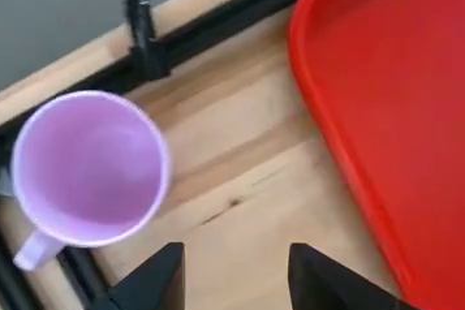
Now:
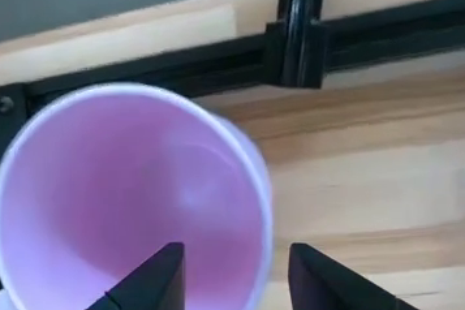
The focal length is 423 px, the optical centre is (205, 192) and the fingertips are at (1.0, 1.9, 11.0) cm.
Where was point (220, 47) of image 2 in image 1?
[107, 69]
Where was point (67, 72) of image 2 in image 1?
[14, 116]
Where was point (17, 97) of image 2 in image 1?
out of view
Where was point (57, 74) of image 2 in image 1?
[9, 119]
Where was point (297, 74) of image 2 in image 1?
[156, 71]
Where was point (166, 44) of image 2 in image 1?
[73, 79]
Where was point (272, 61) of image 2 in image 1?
[139, 68]
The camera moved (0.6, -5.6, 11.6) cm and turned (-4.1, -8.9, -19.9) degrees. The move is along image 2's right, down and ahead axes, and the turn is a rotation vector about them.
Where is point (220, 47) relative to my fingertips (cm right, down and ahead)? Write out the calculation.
In image 1: (107, 69)
Lens distortion: small
Corrected for the turn = (107, 69) rotated by (4.1, 8.9, 19.9) degrees = (224, 23)
Parallax in y = 23 − 47 = -24 px
Pixels from centre = 23 − 192 = -169 px
Depth = (focal length × move down − pixels from centre × move ahead) / parallax = (423 × (-5.6) − (-169) × 11.6) / (-24) = (-2368.8 − (-1960.4)) / (-24) = -408.4 / (-24) = 17.0 cm
Right of the camera = (x − centre x) × depth / focal length = (220 − 205) × 17.0 / 423 = 0.6 cm
Down from the camera = (y − centre y) × depth / focal length = (47 − 192) × 17.0 / 423 = -5.8 cm
From the fingertips = (right, down, depth) − fingertips = (0.6, -5.8, 17.0) − (1.0, 1.9, 11.0) = (-0.4, -7.7, 6.0) cm
If I closed now, would that point be between the fingertips? no
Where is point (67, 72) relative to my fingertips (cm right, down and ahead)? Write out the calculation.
In image 1: (14, 116)
Lens distortion: small
Corrected for the turn = (14, 116) rotated by (4.1, 8.9, 19.9) degrees = (125, 41)
Parallax in x = 125 − 67 = 58 px
Pixels from centre = 125 − 205 = -80 px
Depth = (focal length × move right − pixels from centre × move ahead) / parallax = (423 × 0.6 − (-80) × 11.6) / 58 = (253.8 − (-928)) / 58 = 1181.8 / 58 = 20.4 cm
Right of the camera = (x − centre x) × depth / focal length = (67 − 205) × 20.4 / 423 = -6.7 cm
Down from the camera = (y − centre y) × depth / focal length = (72 − 192) × 20.4 / 423 = -5.8 cm
From the fingertips = (right, down, depth) − fingertips = (-6.7, -5.8, 20.4) − (1.0, 1.9, 11.0) = (-7.7, -7.7, 9.4) cm
If I closed now, would that point be between the fingertips? no
